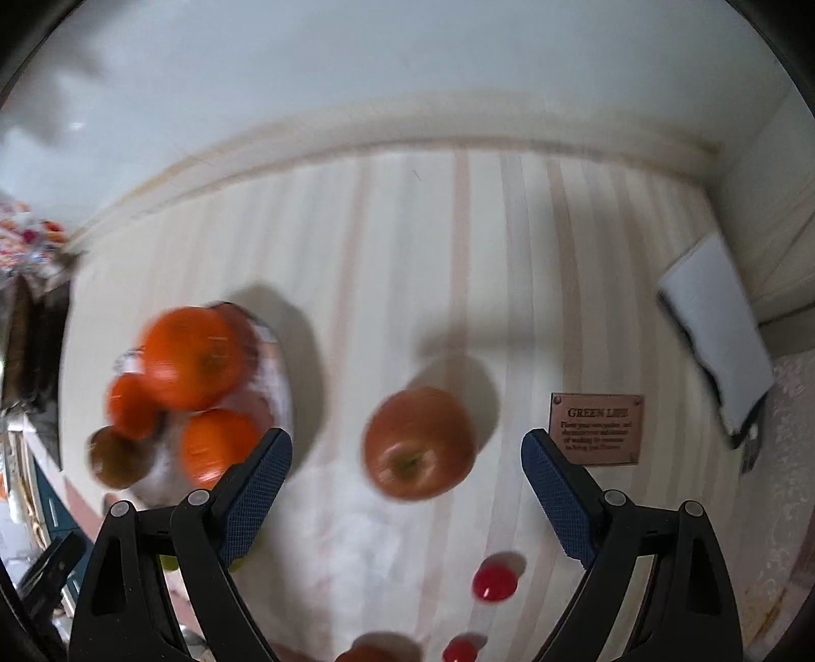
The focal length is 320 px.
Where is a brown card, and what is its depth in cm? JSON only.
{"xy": [596, 429], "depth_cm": 17.6}
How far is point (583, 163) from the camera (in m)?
0.21
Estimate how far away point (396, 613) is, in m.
0.17
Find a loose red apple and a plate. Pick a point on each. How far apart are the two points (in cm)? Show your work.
Loose red apple: at (419, 442), depth ≈ 13.9 cm
Plate: at (278, 372), depth ≈ 19.8 cm
Gap across the image ≈ 9.5 cm
Depth gap = 19.8 - 13.9 = 5.9 cm
Total distance = √(gap across the image² + depth gap²) = √(9.5² + 5.9²) = 11.2 cm
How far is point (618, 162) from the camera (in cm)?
20.3
